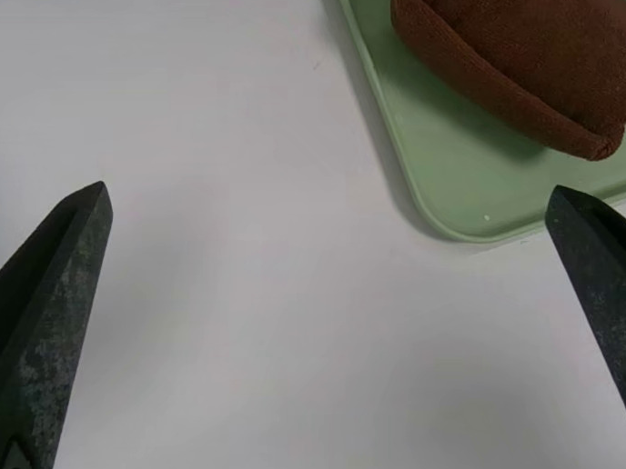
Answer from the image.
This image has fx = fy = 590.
How far is it from the point at column 572, row 65 over to the point at column 596, row 464, in cm? Roughly is fine.
19 cm.
What's the camera's distance to the point at column 393, row 452, in cm? Roughly is fine.
28 cm.
With the point at column 490, row 72 as zero, what's the depth of the point at column 127, row 18, in cm? Roughly is fine.
4 cm.
What is the direct line distance between the point at column 139, row 387 and the point at column 490, row 72, in cm? Roughly is fine.
22 cm.
Determine whether the point at column 572, row 65 or the point at column 250, row 48 is closer to the camera.
The point at column 572, row 65.
Estimate the distance that separates the point at column 393, row 452 and the point at column 127, row 18. (in cm) Roughly is fine.
26 cm.
Report the depth value at the point at column 596, row 464. (in cm) Roughly is fine.
29 cm.
